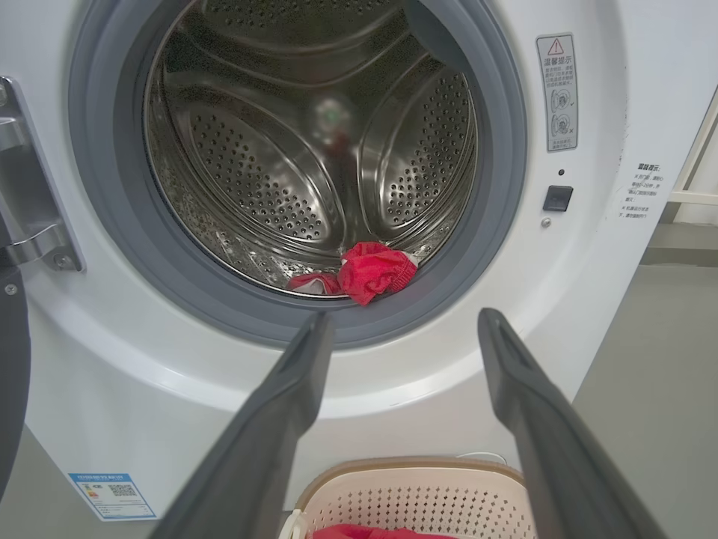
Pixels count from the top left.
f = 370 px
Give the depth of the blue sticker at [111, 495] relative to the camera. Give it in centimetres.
46 centimetres, roughly.
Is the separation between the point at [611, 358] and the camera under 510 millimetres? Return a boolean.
False
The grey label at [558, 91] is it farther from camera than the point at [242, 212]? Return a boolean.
False
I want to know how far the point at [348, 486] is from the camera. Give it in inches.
Depth: 17 inches.
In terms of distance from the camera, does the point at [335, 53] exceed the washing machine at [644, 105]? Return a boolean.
True
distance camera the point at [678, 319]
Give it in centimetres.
About 95 centimetres from the camera.
